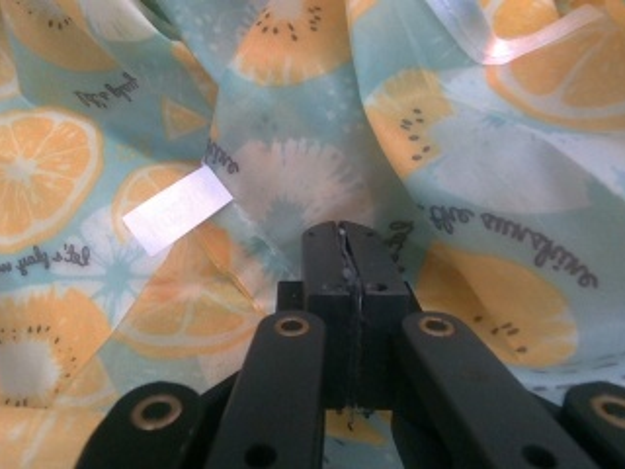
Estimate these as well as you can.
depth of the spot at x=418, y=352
6.4 cm
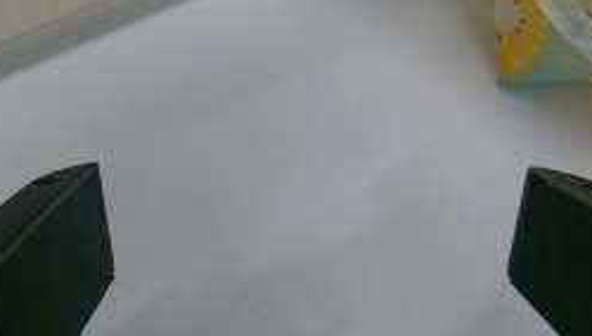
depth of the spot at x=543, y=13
14.9 cm
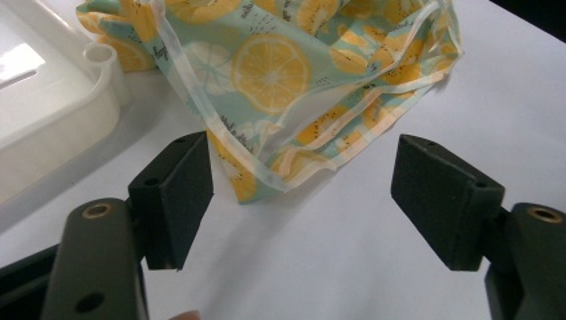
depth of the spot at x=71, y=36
16.1 cm
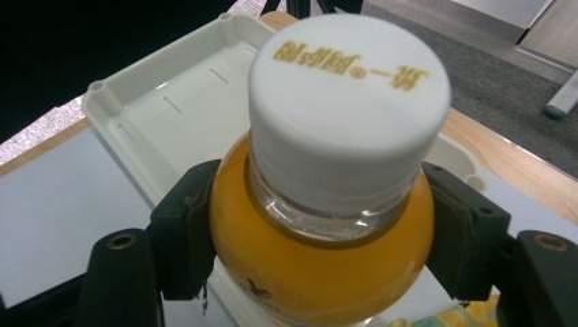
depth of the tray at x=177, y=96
33.1 cm
